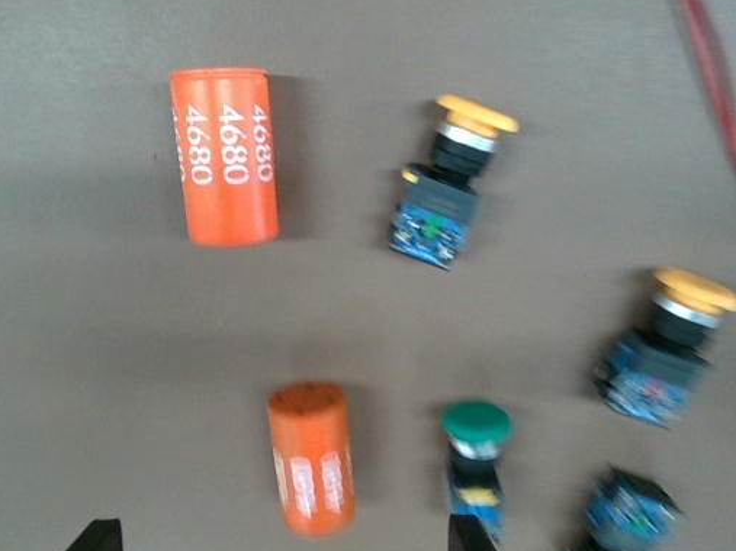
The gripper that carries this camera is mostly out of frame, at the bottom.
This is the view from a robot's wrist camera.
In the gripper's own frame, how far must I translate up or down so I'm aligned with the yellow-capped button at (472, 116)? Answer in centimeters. Up 14.5 cm.
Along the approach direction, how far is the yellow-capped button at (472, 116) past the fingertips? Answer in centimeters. About 10.3 cm.
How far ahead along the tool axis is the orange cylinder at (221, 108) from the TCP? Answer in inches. About 4.2 in.
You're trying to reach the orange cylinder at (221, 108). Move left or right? Left.
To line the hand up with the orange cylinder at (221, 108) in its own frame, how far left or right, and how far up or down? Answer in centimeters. Left 3.7 cm; up 15.0 cm.
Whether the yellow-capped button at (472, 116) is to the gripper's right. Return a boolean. True
